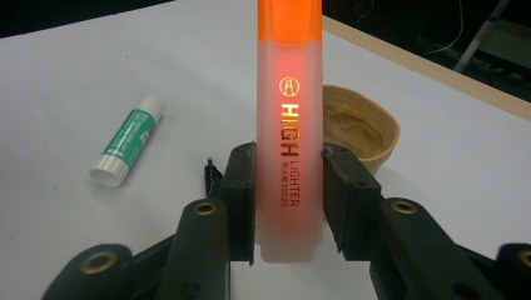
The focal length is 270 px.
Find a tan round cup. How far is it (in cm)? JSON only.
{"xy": [362, 128], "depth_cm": 21.0}
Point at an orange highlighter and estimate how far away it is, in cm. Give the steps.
Location: (289, 26)
Endpoints: (257, 131), (322, 131)
Size in pixels = 322 - 257 = 65 px
Actual size ≈ 2.1 cm
Depth = focal length × actual size / size in pixels = 270 × 2.1 / 65 = 8.7 cm
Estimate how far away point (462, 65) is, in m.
1.38
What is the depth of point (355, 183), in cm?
7.4
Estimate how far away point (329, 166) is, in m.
0.09
